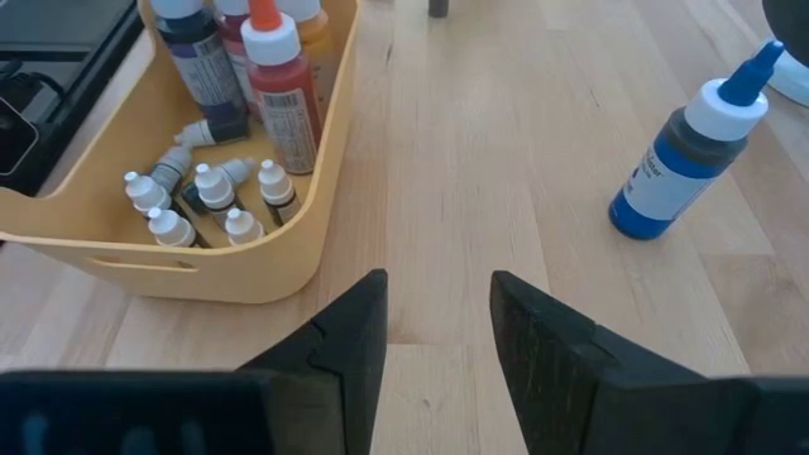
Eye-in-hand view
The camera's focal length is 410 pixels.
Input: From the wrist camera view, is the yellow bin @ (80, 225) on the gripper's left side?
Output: yes
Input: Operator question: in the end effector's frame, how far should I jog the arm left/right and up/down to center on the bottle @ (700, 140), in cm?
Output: It's 12.3cm right and 2.7cm up in the gripper's frame.
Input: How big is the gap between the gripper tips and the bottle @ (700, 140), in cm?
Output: I'd put it at 15.6cm.
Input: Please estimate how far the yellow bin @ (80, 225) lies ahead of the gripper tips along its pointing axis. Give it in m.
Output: 0.098m from the fingertips.
